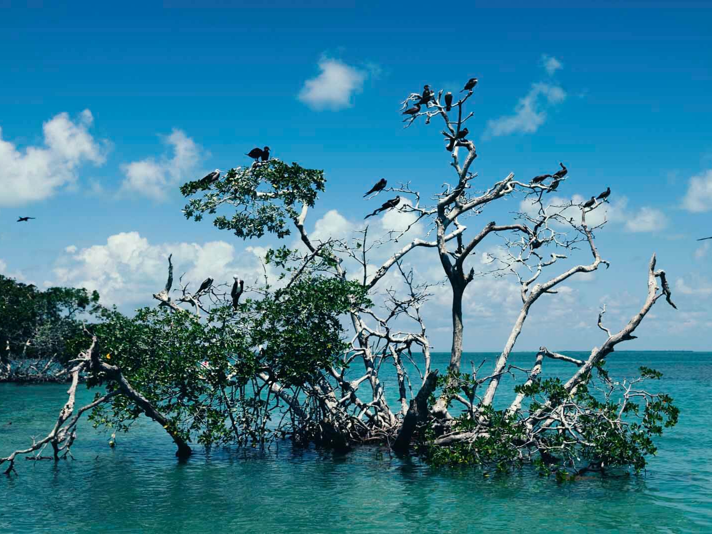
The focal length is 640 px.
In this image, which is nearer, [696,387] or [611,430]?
[611,430]

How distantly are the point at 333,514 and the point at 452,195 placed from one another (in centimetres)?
798

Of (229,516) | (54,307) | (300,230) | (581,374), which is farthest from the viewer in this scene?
(54,307)

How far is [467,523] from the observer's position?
38.4ft

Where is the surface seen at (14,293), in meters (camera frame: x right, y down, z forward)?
(-26.98, 2.06, 51.13)

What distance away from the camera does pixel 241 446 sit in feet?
65.1

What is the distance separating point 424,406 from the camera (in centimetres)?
1603

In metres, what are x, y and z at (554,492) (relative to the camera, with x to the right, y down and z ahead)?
(4.21, 4.80, 13.46)

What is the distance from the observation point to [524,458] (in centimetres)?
1596

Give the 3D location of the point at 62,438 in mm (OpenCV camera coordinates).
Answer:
(-7360, 4305, 16182)

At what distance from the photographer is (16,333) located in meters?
51.9

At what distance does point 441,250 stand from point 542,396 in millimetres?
4350

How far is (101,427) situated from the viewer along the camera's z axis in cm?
2665

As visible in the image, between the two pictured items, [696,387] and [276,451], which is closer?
[276,451]

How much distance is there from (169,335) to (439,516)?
844cm

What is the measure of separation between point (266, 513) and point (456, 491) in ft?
13.8

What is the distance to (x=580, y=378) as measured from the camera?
1525 centimetres

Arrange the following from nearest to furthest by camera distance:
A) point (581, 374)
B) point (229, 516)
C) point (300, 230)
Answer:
1. point (229, 516)
2. point (581, 374)
3. point (300, 230)

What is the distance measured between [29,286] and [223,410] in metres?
45.5

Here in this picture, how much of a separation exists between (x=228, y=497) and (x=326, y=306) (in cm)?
518

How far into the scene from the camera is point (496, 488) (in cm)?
1397

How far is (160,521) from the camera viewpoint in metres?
11.9

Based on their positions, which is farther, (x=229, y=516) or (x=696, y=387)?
(x=696, y=387)
